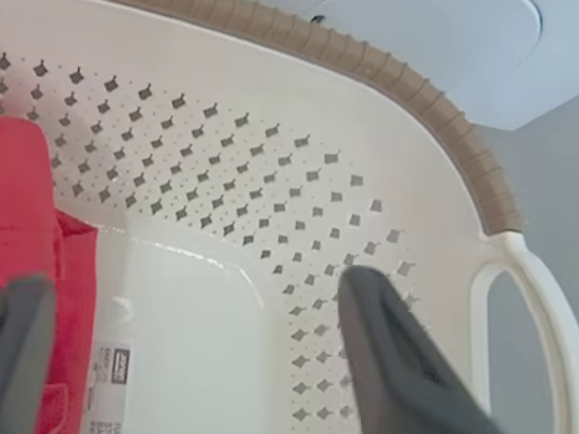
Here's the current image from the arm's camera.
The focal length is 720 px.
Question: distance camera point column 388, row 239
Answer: 27.6 cm or so.

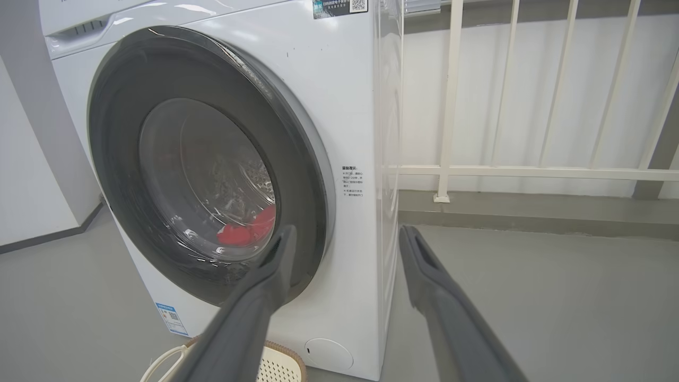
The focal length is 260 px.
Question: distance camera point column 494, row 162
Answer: 115.2 cm or so.

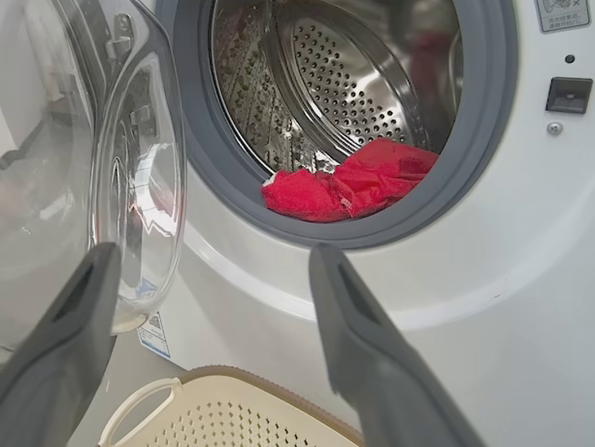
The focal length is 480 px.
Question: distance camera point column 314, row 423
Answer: 50.7 cm or so.

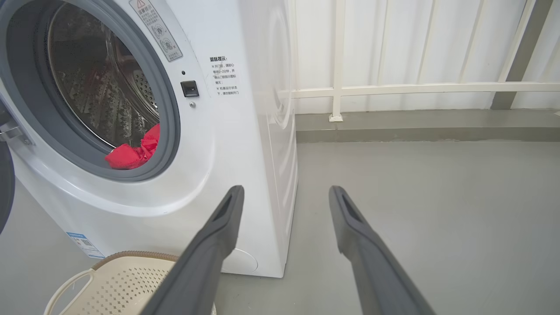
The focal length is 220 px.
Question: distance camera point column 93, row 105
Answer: 58.1 cm or so.

